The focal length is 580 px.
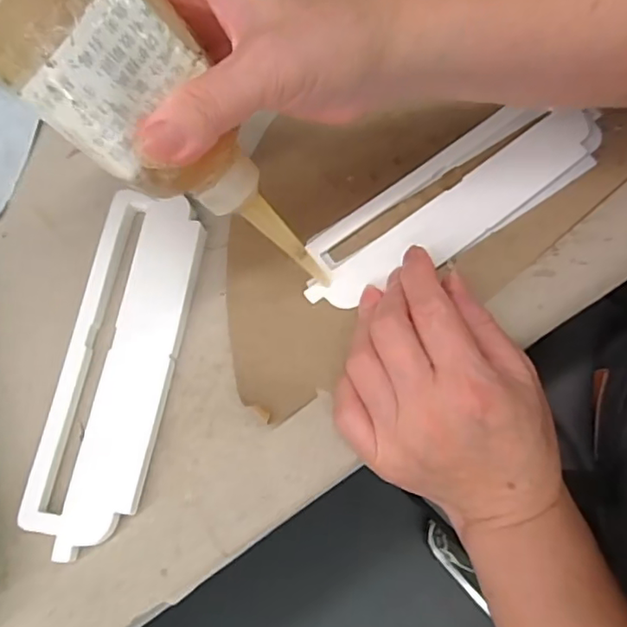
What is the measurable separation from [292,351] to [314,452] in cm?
5.2

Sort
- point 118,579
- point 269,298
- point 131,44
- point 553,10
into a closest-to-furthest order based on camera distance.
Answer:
point 131,44
point 553,10
point 118,579
point 269,298

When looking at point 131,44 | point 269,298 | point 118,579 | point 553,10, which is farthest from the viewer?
point 269,298

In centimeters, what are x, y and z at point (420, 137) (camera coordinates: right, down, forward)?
(6.1, -10.1, 32.8)

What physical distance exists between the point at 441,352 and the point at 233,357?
0.10 meters

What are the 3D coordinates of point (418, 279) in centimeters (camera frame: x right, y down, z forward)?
(4.9, -1.6, 26.8)

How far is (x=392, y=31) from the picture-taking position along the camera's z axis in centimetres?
22.3

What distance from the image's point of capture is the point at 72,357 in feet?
0.95

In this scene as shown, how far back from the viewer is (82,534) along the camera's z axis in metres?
0.26

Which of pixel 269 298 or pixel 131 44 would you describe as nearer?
pixel 131 44

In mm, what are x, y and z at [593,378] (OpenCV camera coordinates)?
(216, 50, 443)

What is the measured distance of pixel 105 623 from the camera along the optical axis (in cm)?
25.8

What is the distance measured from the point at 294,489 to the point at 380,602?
2.529 ft

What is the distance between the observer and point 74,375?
288mm

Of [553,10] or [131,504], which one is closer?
[553,10]

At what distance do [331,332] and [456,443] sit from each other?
84 mm

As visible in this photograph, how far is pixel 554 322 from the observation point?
297mm

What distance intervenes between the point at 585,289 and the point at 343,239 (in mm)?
129

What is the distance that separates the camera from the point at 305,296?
0.990 ft

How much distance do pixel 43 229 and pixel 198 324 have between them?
106 millimetres

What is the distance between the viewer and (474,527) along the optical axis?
285 millimetres

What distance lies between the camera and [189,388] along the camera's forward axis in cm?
28.9

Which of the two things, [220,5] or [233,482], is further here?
[233,482]
